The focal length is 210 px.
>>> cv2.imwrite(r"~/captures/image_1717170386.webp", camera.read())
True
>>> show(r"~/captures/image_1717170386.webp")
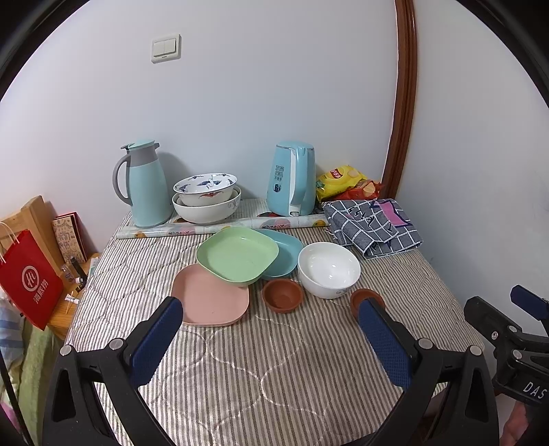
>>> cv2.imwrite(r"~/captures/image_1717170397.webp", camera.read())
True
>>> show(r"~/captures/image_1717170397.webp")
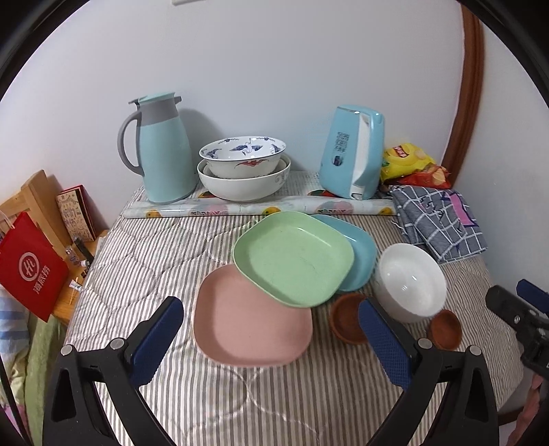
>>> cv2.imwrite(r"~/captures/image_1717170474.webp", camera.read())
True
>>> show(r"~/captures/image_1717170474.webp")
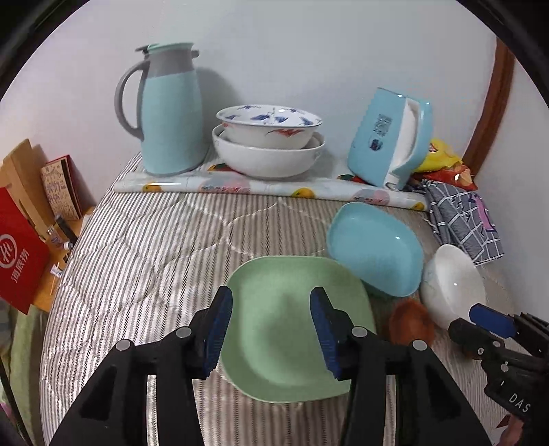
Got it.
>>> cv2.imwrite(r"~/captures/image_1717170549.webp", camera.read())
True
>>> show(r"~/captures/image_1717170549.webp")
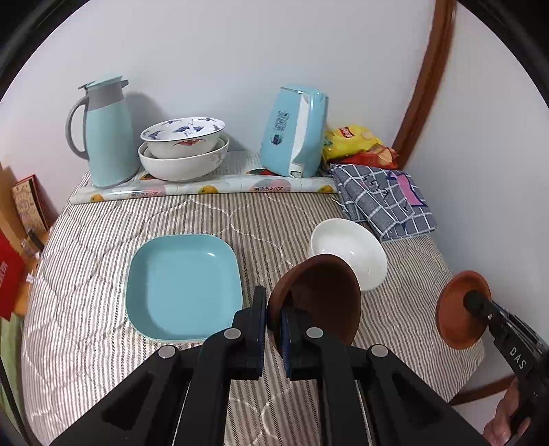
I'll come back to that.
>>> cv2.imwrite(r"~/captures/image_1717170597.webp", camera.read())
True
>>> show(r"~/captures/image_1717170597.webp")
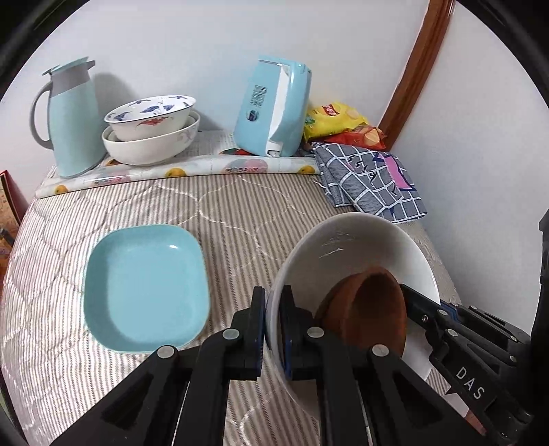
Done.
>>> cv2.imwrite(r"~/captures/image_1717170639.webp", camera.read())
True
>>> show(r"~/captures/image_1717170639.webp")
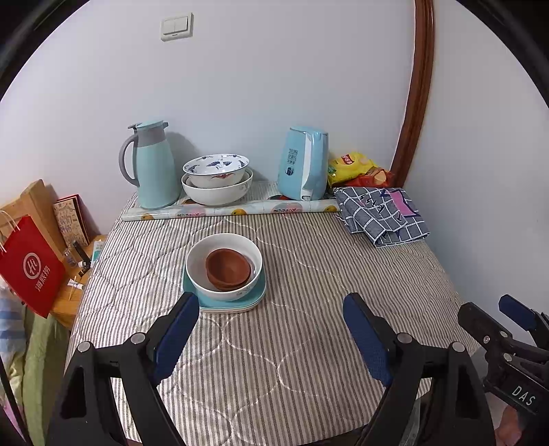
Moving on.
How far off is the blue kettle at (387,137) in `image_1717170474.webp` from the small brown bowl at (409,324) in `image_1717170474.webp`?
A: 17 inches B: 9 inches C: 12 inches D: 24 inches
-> C: 12 inches
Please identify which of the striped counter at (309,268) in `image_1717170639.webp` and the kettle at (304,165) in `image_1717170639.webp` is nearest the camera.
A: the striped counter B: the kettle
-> A: the striped counter
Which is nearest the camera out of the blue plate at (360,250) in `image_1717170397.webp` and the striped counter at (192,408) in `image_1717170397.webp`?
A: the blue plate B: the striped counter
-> B: the striped counter
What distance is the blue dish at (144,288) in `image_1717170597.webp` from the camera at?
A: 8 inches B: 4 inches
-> A: 8 inches
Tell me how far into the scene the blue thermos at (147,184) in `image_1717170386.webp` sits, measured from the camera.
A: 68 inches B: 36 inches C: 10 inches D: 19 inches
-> D: 19 inches
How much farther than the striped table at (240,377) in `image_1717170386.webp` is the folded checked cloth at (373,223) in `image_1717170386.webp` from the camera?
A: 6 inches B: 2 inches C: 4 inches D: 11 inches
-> D: 11 inches
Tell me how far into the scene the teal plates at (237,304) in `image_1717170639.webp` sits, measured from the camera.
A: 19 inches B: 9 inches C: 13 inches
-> C: 13 inches
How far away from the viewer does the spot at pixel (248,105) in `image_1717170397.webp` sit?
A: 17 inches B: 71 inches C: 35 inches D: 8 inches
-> A: 17 inches
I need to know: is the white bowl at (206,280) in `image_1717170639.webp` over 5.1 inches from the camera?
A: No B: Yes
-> B: Yes
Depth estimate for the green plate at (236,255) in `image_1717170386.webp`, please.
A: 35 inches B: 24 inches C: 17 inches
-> C: 17 inches
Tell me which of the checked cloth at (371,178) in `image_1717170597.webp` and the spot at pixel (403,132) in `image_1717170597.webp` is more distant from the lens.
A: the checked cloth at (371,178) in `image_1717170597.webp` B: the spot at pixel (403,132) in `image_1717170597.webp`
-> B: the spot at pixel (403,132) in `image_1717170597.webp`
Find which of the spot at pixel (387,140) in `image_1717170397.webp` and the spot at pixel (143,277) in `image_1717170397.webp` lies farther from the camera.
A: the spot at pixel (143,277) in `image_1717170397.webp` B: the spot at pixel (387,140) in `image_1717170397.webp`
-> B: the spot at pixel (387,140) in `image_1717170397.webp`
